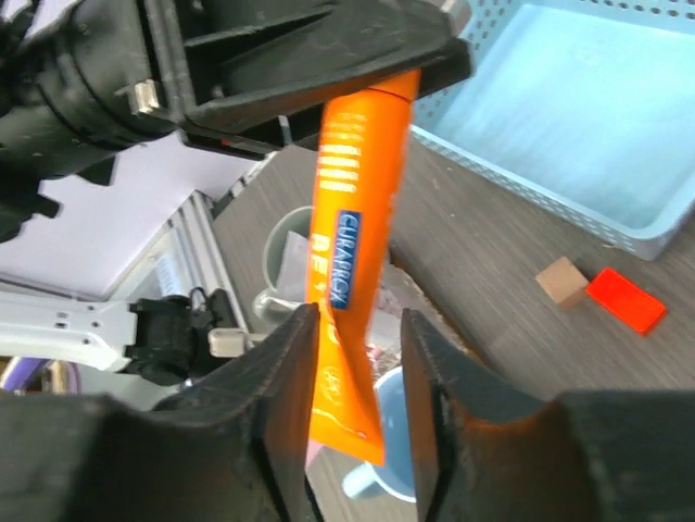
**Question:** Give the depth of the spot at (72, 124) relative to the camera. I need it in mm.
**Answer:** 197

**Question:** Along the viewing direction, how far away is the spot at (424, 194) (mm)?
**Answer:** 513

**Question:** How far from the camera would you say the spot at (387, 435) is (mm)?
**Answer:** 355

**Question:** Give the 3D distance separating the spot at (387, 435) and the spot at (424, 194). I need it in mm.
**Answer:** 265

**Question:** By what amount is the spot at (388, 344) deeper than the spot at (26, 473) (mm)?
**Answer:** 315

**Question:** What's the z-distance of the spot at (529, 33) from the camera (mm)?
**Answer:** 489

